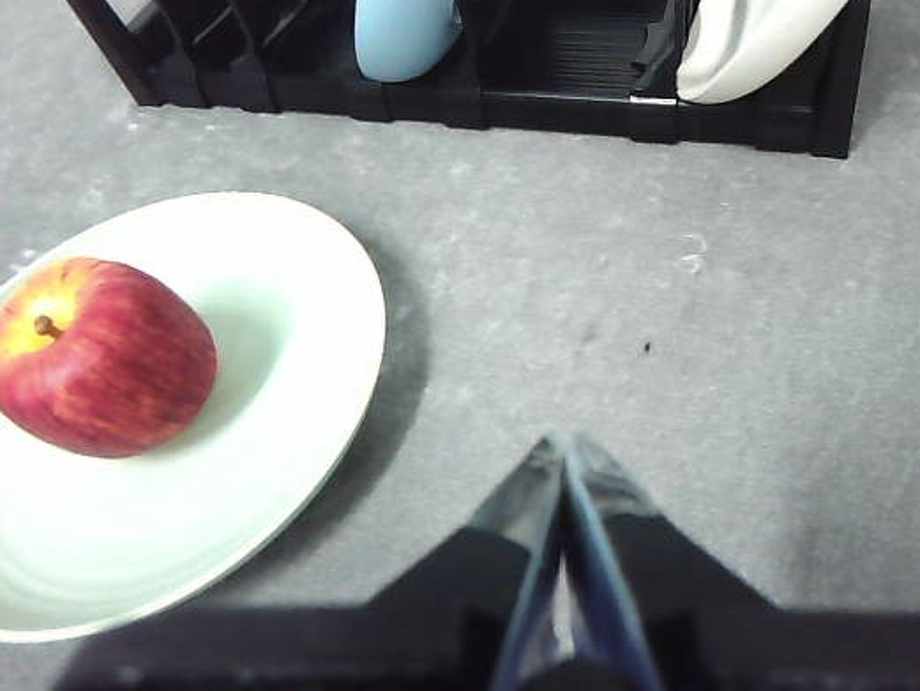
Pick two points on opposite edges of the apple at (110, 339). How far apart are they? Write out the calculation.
True span ≈ 6.7 cm
Endpoints: (58, 444), (144, 272)
Span in the image = √((144 - 58)² + (444 - 272)²) = 192 px
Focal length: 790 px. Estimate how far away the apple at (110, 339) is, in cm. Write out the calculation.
Distance = focal length · true span / span in the image = 790 · 6.7 / 192 = 27.6 cm
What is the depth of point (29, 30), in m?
0.56
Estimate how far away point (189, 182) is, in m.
0.43
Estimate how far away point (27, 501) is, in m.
0.31
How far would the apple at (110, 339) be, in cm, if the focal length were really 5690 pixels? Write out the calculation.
Distance = focal length · true span / span in the image = 5690 · 6.7 / 192 = 198.6 cm
